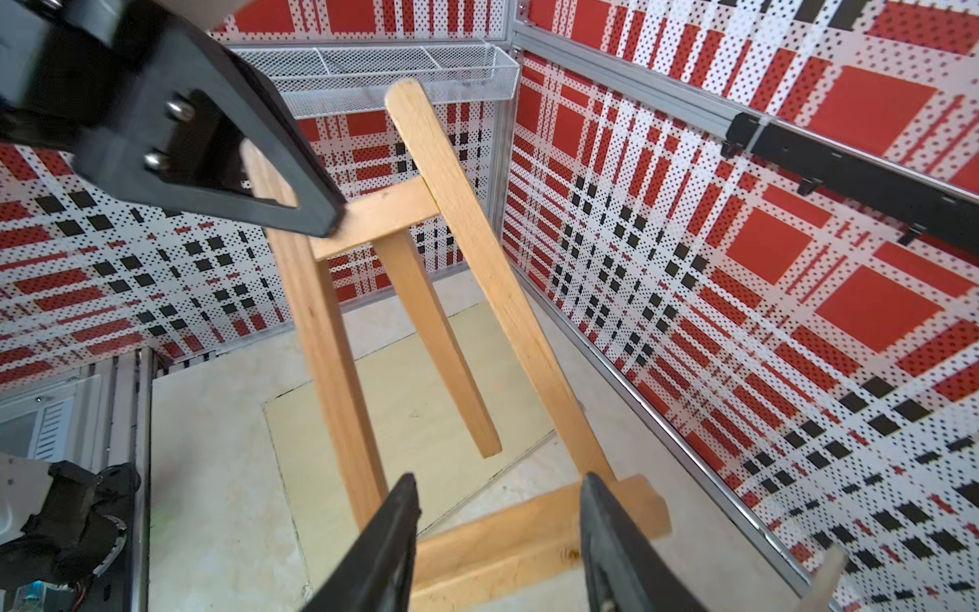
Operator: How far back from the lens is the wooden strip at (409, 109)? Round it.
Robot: 6 inches
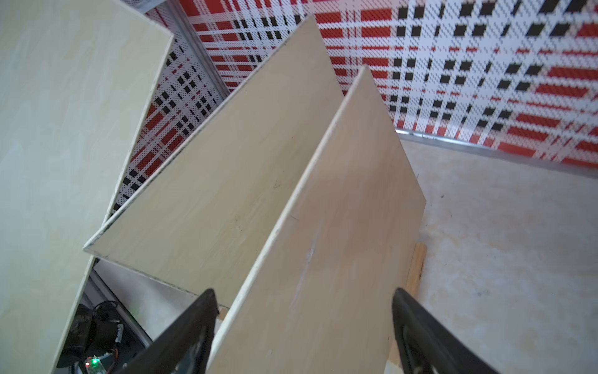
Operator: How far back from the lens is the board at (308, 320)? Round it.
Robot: 8 inches
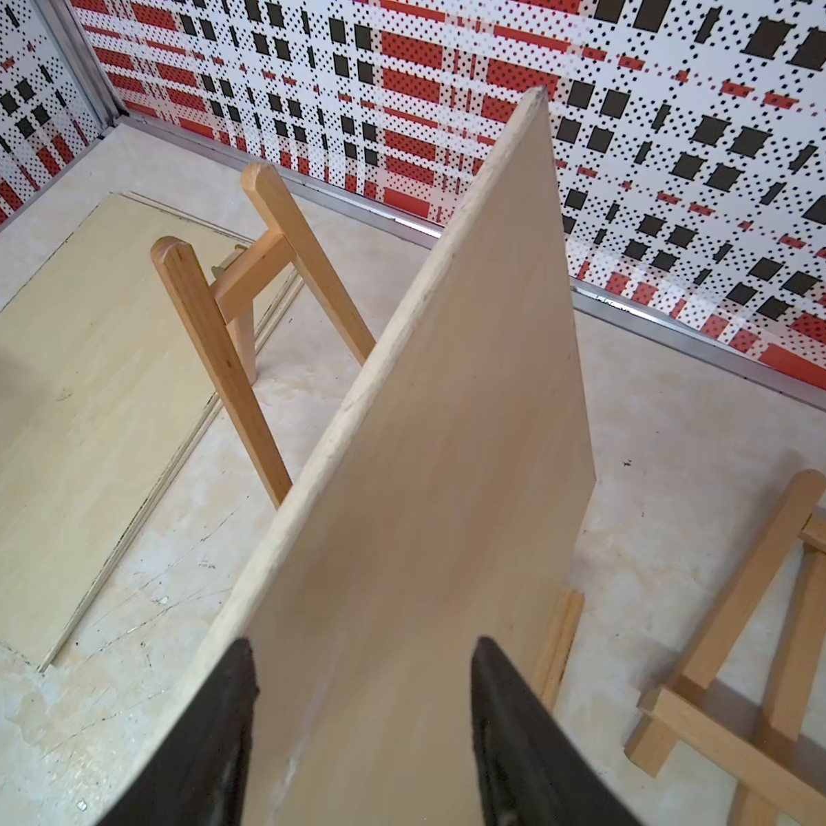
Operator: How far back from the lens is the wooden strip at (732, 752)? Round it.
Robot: 12 inches
